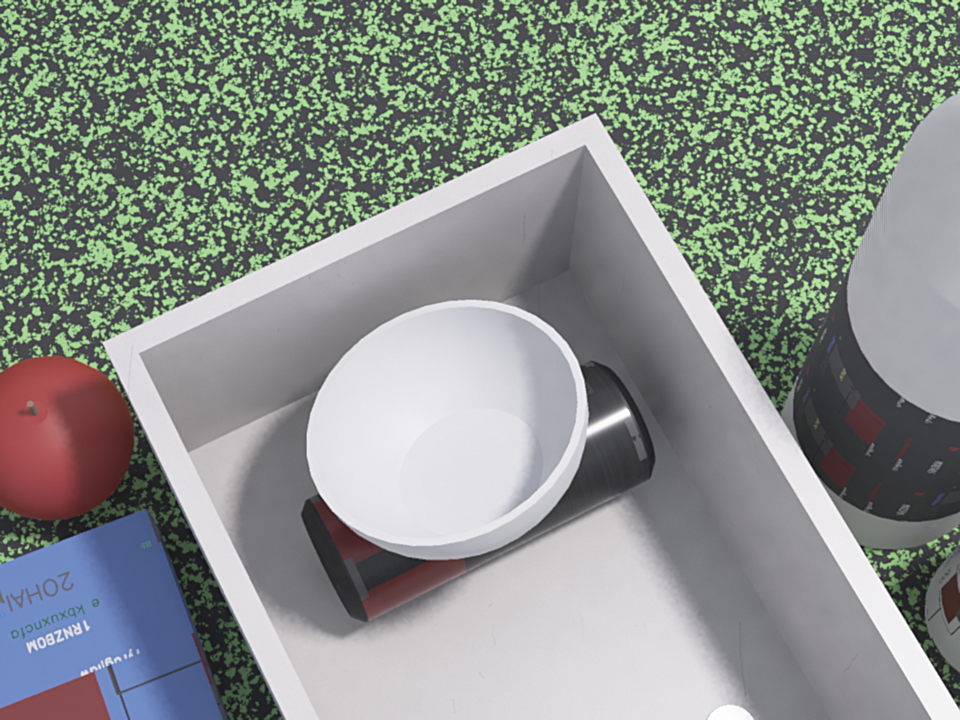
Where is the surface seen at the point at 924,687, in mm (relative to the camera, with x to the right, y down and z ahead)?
(149, 110, 653)

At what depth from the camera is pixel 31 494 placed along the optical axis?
750 mm

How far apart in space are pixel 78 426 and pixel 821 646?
29.4 cm

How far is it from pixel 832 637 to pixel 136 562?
0.266m

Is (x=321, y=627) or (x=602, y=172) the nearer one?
(x=602, y=172)

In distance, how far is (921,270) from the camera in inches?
22.99

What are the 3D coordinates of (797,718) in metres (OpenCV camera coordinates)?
(0.125, 0.141, 0.766)

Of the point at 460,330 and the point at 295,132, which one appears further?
the point at 295,132

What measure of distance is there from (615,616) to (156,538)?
0.604ft

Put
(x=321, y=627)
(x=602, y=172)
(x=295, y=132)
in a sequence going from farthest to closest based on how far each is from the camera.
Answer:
(x=295, y=132) > (x=321, y=627) > (x=602, y=172)

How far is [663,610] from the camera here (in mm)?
781

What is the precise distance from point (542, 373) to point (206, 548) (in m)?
0.146

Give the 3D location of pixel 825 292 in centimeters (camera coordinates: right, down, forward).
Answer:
(14.8, -2.9, 83.4)

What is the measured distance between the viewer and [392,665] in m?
0.772

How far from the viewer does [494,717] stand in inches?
30.11

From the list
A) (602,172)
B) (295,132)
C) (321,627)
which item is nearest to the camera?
(602,172)

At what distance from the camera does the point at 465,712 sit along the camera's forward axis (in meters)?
0.765

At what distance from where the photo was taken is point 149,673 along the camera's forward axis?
2.424ft

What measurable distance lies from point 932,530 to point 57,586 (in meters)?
0.343

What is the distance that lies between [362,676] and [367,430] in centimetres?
10.2

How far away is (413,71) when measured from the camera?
0.870 metres

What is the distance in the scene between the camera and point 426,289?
773mm

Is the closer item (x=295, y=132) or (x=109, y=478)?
(x=109, y=478)
